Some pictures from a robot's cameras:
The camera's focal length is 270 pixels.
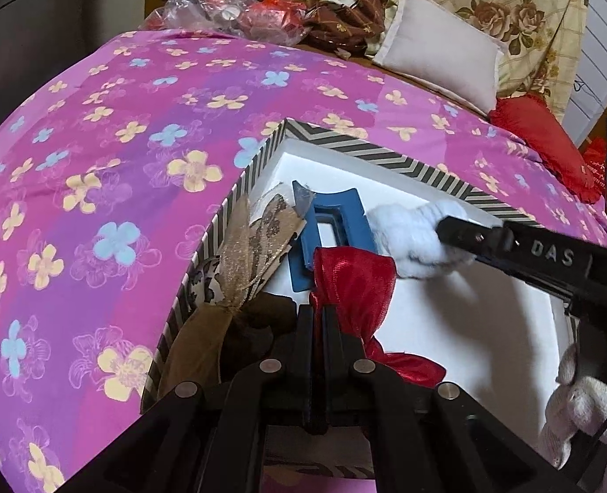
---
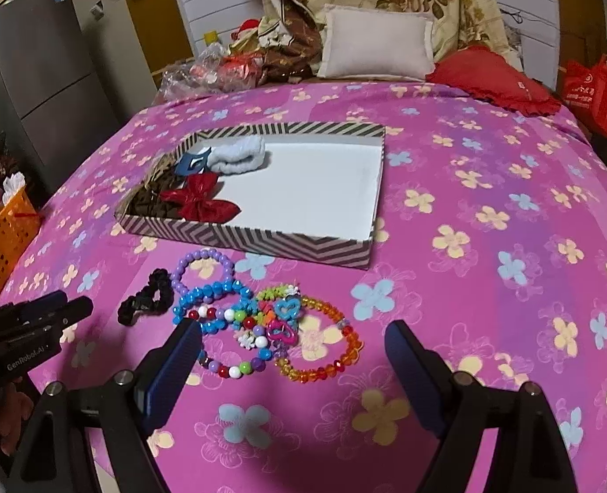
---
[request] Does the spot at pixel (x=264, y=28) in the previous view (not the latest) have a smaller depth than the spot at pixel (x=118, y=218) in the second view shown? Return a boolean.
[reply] false
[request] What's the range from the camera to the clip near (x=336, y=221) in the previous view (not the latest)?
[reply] 7.2 inches
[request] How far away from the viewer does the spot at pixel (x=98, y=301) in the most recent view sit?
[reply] 9.8 inches
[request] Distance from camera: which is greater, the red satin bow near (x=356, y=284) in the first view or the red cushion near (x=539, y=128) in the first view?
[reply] the red cushion
